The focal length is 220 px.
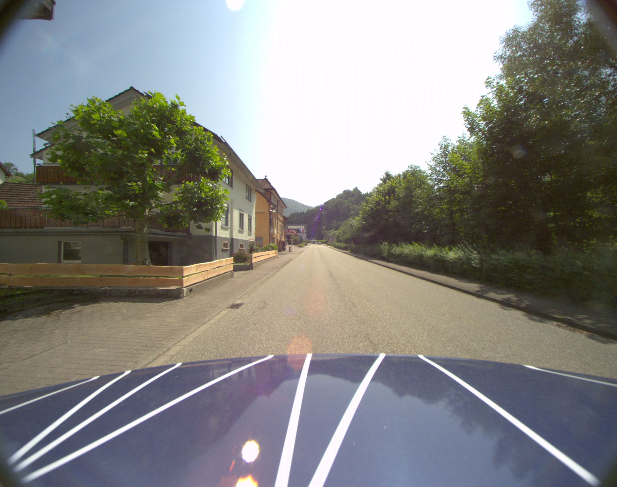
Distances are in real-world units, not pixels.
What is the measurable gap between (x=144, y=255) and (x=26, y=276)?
9.16 feet

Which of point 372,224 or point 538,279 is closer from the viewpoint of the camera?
point 538,279

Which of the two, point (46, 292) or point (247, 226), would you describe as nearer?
point (46, 292)

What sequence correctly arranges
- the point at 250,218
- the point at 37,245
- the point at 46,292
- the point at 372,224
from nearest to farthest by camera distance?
1. the point at 46,292
2. the point at 37,245
3. the point at 250,218
4. the point at 372,224

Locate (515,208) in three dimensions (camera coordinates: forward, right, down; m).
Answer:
(11.22, 10.67, -1.93)

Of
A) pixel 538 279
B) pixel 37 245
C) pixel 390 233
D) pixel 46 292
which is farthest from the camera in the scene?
pixel 390 233

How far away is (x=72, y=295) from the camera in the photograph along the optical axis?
5459 millimetres

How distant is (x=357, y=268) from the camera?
14.6 m

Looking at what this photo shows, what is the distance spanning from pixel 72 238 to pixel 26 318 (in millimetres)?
6533

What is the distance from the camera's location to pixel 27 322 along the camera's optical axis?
13.8ft

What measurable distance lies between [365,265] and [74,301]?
15.2 meters

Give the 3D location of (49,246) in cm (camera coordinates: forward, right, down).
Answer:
(907, -1090, 4)

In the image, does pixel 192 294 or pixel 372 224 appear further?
pixel 372 224

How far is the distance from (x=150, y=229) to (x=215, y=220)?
427 centimetres

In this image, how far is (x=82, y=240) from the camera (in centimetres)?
908

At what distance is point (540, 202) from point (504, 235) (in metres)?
1.92

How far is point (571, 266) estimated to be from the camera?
564 centimetres

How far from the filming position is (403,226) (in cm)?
2081

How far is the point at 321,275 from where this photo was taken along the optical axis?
11.3 m

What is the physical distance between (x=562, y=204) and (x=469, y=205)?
9.78 feet

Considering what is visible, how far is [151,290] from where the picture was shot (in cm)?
573

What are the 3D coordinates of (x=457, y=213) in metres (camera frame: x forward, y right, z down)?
(15.24, 10.38, -2.28)

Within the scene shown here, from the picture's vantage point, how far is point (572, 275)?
17.0 ft
